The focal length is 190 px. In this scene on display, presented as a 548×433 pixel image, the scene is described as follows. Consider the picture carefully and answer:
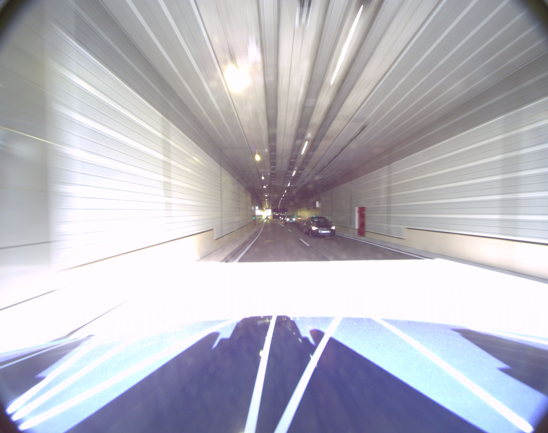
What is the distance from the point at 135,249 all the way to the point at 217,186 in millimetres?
5865

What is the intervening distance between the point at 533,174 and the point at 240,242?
1163cm

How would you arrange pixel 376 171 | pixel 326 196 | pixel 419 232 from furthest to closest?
1. pixel 326 196
2. pixel 376 171
3. pixel 419 232

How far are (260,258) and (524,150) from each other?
7.72m

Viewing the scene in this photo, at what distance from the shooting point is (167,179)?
16.2 feet

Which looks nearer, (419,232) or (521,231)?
(521,231)

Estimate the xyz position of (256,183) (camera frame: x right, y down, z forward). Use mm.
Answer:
(-1915, -3557, 19419)

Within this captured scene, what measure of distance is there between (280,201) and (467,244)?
141 ft

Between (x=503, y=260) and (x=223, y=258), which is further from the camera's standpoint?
(x=223, y=258)

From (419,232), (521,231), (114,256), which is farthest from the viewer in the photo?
(419,232)

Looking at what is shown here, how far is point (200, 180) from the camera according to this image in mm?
7124

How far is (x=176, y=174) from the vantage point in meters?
5.36

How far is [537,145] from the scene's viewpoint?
4.13m

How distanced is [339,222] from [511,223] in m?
12.8

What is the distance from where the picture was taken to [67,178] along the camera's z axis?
101 inches

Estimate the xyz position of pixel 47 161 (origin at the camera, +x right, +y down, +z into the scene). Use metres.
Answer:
(-2.75, -0.69, 2.33)

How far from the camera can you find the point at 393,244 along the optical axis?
30.7 ft

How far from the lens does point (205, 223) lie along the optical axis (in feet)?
24.9

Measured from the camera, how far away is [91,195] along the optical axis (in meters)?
2.88

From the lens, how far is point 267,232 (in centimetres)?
1870

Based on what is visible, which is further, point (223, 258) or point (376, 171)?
point (376, 171)

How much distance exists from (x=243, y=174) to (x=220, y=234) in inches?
277

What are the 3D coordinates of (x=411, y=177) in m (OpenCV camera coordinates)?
(5.69, -1.71, 8.05)
